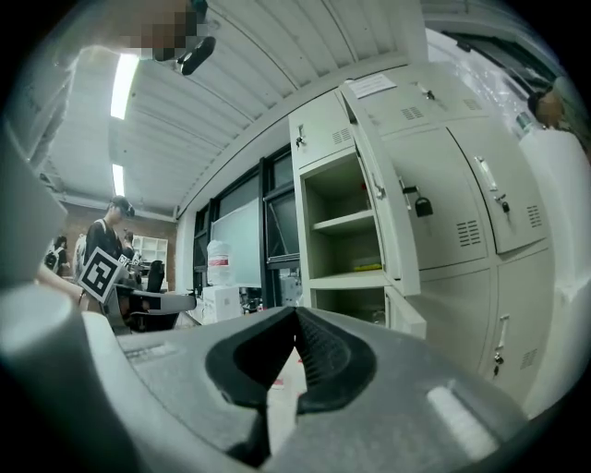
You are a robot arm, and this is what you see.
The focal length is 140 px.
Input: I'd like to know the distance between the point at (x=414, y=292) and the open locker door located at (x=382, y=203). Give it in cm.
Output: Straight line: 18 centimetres.
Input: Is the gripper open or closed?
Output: Closed, or nearly closed
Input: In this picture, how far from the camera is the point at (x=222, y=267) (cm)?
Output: Somewhere near 130 centimetres.
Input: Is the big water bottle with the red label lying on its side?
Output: No, it's upright
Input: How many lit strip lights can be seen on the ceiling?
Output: Two lit strip lights can be seen on the ceiling.
